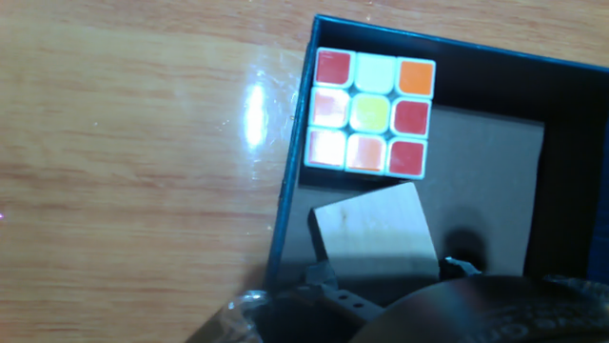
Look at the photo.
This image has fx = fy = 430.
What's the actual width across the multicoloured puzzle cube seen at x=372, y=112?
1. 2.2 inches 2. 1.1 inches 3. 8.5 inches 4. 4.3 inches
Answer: 1
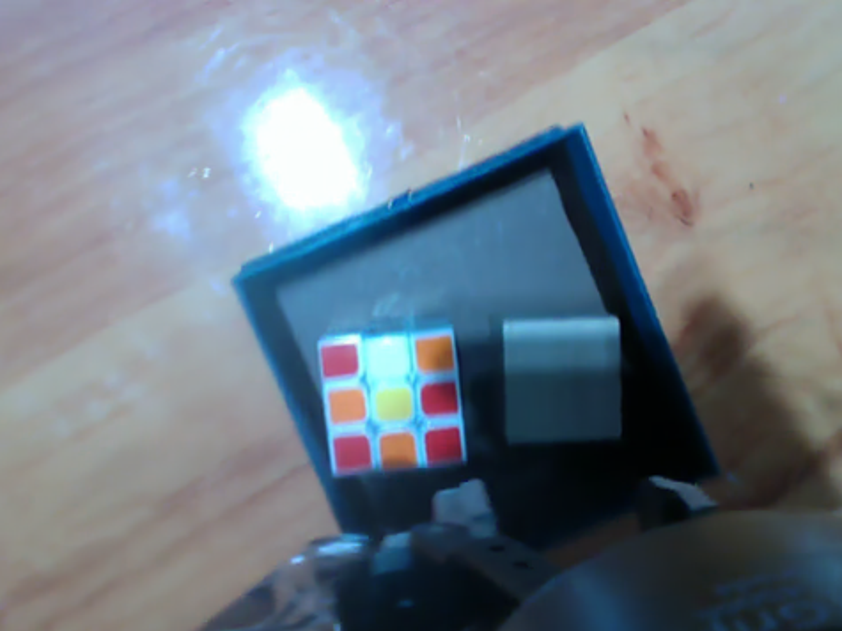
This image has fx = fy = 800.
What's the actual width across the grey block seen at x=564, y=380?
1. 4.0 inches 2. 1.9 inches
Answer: 2
